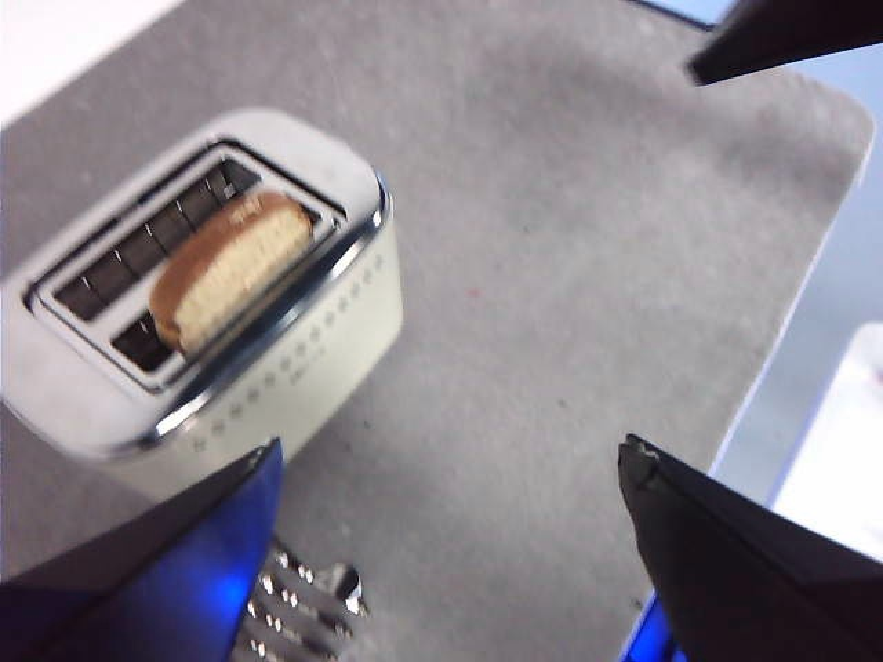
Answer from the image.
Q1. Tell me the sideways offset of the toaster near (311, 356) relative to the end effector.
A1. left: 3.7 inches

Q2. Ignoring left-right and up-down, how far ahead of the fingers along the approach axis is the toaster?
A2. approx. 10.5 inches

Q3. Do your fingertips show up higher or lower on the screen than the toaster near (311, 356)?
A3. lower

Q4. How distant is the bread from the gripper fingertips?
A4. approx. 9.4 inches

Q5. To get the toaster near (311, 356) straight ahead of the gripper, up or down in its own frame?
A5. down

